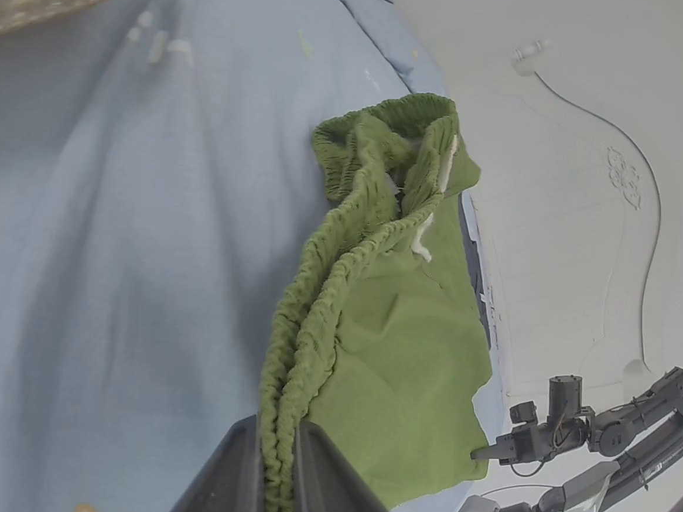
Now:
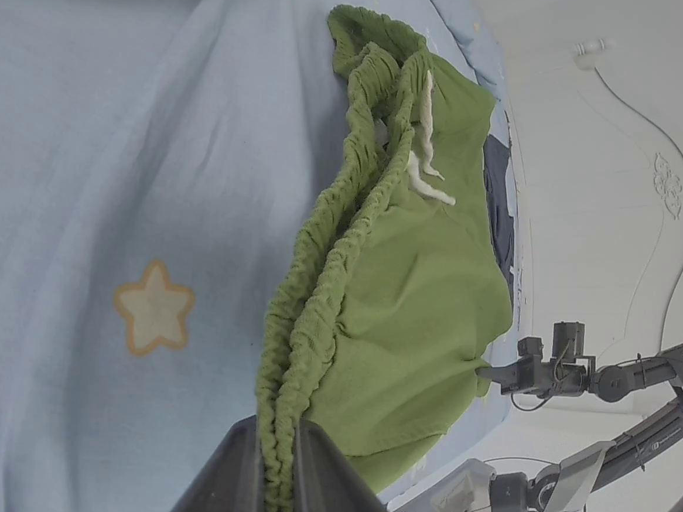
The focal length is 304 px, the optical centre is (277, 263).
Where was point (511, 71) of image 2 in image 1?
[451, 88]
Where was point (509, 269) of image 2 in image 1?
[481, 297]
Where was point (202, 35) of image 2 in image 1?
[78, 187]
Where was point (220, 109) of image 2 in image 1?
[116, 291]
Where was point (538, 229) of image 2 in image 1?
[500, 244]
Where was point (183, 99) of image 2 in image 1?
[64, 297]
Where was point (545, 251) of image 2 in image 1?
[510, 264]
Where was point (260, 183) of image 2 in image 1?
[185, 368]
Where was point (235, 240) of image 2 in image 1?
[165, 448]
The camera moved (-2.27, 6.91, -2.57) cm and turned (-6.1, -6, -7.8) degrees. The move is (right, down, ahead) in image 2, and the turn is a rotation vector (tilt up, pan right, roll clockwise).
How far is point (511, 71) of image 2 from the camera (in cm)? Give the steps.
Match in image 1: (451, 88)
Lens distortion: too large to triangulate
Depth by eye ≈ 100.9 cm
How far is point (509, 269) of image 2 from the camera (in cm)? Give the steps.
Match in image 1: (481, 297)
Lens distortion: too large to triangulate
Depth by eye ≈ 58.6 cm
